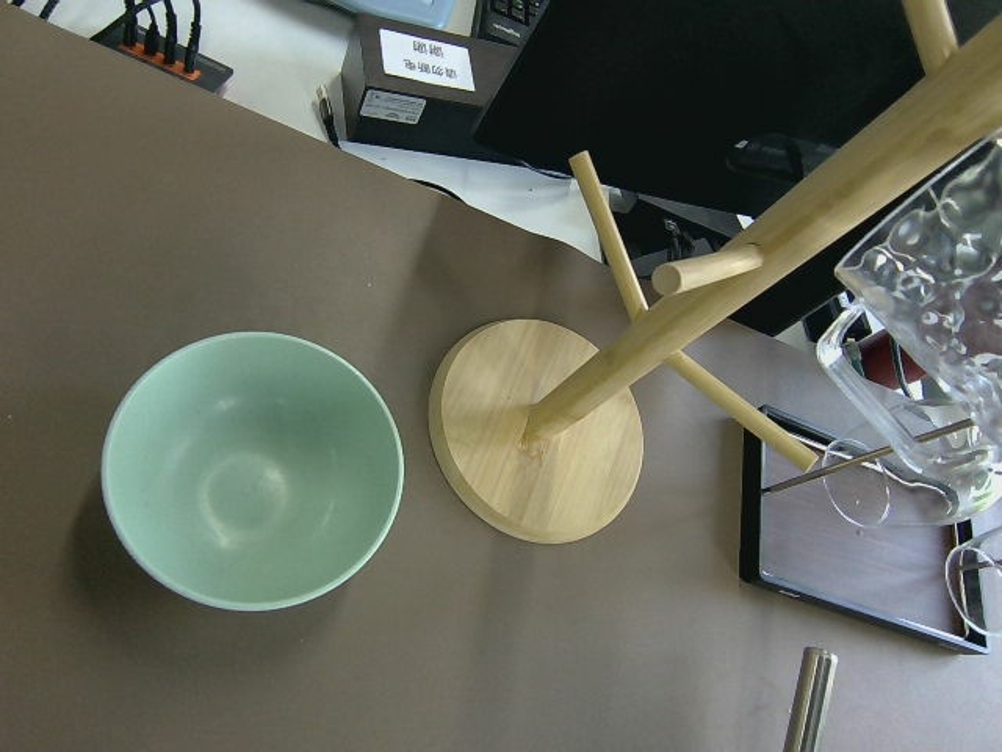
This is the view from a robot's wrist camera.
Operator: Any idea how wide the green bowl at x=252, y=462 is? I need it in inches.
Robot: roughly 5.2in
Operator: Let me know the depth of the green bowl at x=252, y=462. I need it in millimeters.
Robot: roughly 380mm
